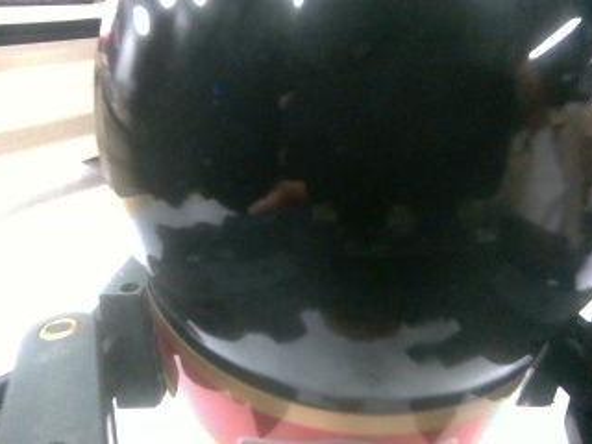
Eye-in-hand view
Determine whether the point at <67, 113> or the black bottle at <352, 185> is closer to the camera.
the black bottle at <352, 185>

